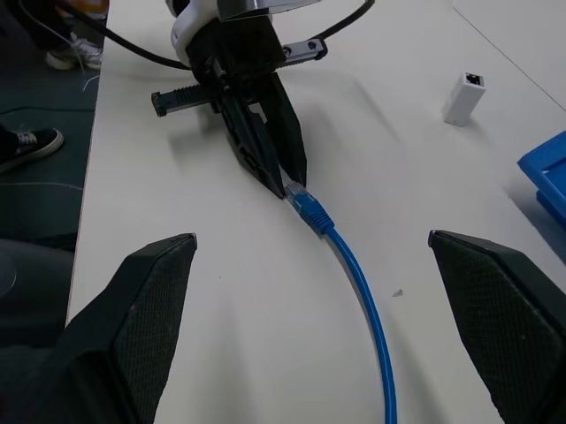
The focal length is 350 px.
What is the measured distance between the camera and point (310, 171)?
233 mm

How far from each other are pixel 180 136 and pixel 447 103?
20.9cm

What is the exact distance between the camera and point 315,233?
0.676 ft

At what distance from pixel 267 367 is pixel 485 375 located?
0.11 metres

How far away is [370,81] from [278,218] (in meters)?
0.17

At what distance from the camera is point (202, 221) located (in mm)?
205

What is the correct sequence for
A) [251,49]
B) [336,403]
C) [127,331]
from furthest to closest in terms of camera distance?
[251,49] > [336,403] > [127,331]

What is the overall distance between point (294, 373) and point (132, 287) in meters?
0.12

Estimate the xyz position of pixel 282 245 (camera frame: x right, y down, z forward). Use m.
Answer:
(0.002, 0.019, 0.200)

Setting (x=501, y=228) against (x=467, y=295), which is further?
(x=501, y=228)

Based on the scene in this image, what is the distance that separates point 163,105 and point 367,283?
15.8 centimetres

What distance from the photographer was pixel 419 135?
0.27 metres

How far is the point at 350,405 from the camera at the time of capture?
15.8 centimetres

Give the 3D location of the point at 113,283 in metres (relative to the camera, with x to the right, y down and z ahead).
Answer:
(-0.033, 0.014, 0.070)

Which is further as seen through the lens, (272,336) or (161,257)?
(272,336)

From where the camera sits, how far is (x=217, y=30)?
19.3 cm

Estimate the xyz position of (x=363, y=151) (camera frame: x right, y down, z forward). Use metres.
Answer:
(0.062, -0.044, 0.252)

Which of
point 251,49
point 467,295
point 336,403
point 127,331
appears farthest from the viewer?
point 251,49

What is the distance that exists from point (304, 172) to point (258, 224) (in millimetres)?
45

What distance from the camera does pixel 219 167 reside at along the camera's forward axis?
22.8 cm

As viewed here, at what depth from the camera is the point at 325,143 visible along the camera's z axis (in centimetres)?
25.1

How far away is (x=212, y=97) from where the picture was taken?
8.66 inches

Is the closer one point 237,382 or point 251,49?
point 237,382
